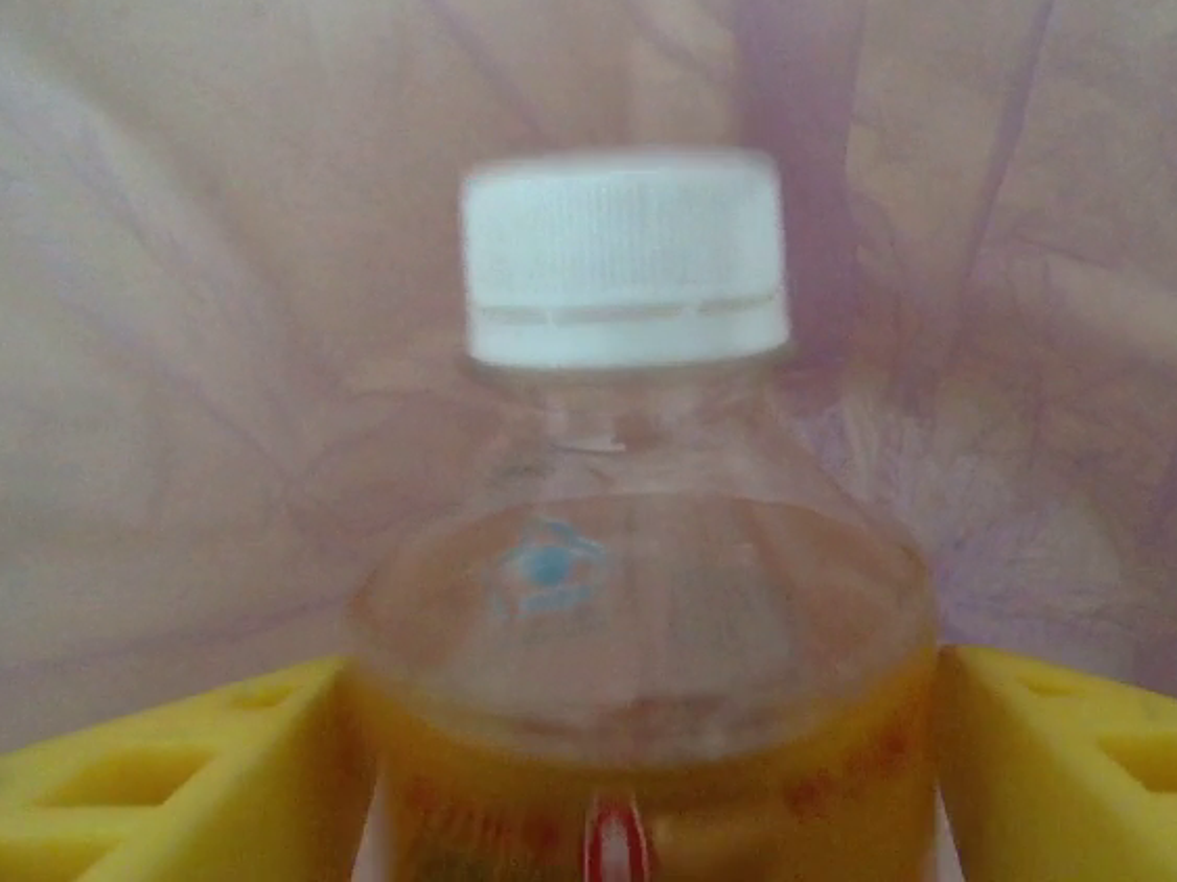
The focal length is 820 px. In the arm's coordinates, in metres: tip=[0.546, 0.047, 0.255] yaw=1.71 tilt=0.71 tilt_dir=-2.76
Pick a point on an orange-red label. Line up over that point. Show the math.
Orange-red label: at (624, 832)
Where the gripper would land: (655, 690)
Error right in the picture ≈ 0.001 m
Error up in the picture ≈ -0.008 m
Picture right, in the arm's axes = (cos(yaw), sin(yaw)) = (cos(1.71), sin(1.71)) = (-0.139, 0.990)
Picture up, in the arm's axes = (-sin(yaw), cos(yaw)) = (-0.990, -0.139)
Move = error right × picture right + error up × picture up = 0.001 × (-0.139, 0.990) + (-0.008) × (-0.990, -0.139) = (0.008, 0.002) m
New position = tip + move = (0.546, 0.047) + (0.008, 0.002) = (0.554, 0.049) m
Length of the move = √(0.008² + 0.002²) = 0.008 m
Already lined up (within 0.02 m)? 0.008 < 0.02, so yes
